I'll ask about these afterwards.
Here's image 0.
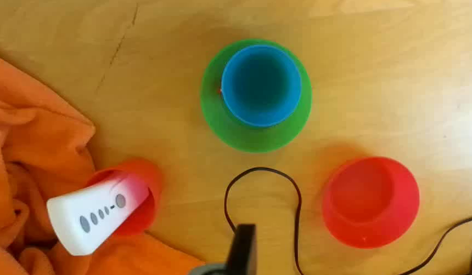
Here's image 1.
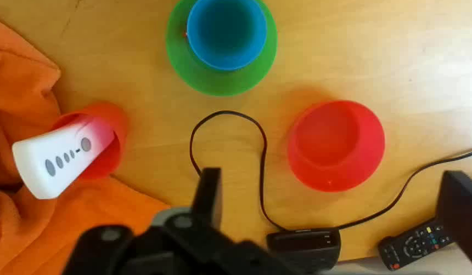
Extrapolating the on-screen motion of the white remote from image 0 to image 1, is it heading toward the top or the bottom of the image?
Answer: The top
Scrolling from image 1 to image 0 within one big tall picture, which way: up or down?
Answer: Up
